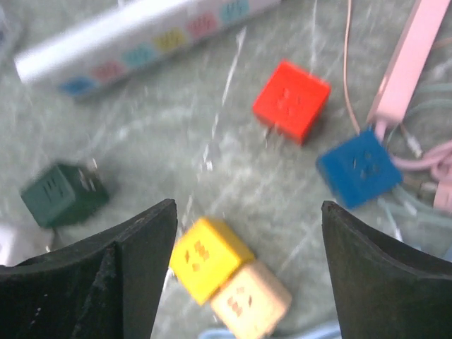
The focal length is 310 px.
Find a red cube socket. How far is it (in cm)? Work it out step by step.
Location: (288, 105)
Endpoints: (275, 127), (307, 73)
Span in the image = √((307 − 275)² + (127 − 73)²) = 63 px
Actual span ≈ 6.3 cm
Distance from the camera = focal length × actual span / span in the image = 310 × 6.3 / 63 = 31.0 cm
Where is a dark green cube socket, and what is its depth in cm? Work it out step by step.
Location: (63, 197)
Endpoints: (45, 170), (83, 221)
Span in the image = √((83 − 45)² + (221 − 170)²) = 64 px
Actual span ≈ 7.0 cm
Distance from the camera = focal length × actual span / span in the image = 310 × 7.0 / 64 = 33.9 cm
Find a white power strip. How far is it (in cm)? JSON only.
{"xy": [136, 33], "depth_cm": 32.2}
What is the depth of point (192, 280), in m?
0.29
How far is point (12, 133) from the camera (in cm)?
40.4
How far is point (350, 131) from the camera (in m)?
0.35
